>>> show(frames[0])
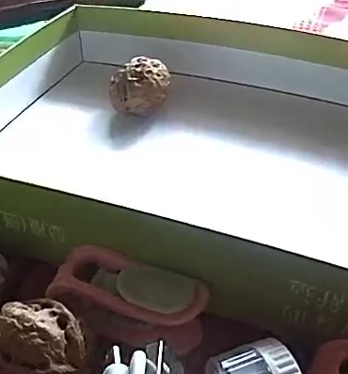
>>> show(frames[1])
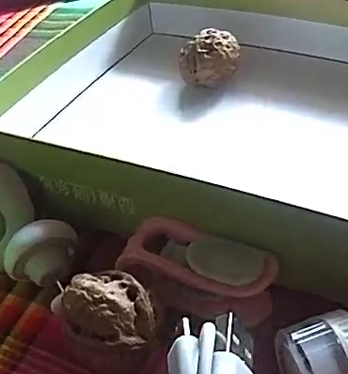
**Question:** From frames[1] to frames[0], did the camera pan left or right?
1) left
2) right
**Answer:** 2

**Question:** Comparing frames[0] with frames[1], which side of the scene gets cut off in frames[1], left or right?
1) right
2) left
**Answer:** 1

